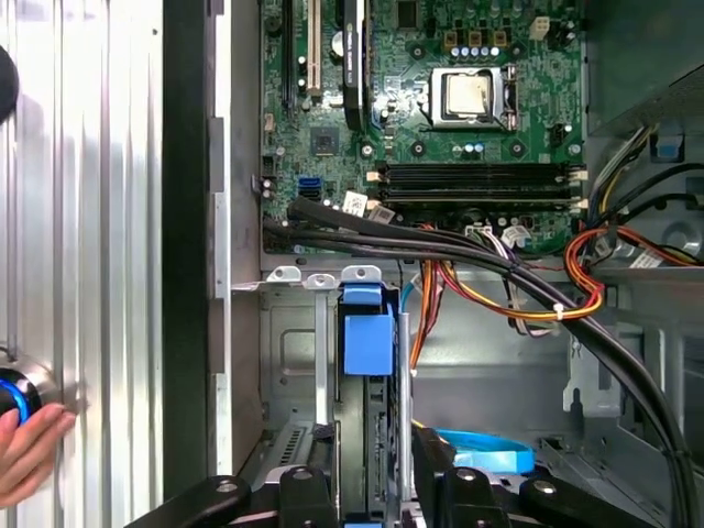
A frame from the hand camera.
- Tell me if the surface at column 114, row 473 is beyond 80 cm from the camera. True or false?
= false
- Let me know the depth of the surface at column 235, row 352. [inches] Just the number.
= 10.7
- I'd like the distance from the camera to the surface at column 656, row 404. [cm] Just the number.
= 21.5
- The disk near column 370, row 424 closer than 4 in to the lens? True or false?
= false
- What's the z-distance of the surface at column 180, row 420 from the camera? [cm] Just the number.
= 17.5
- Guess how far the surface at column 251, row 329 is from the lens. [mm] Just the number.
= 315
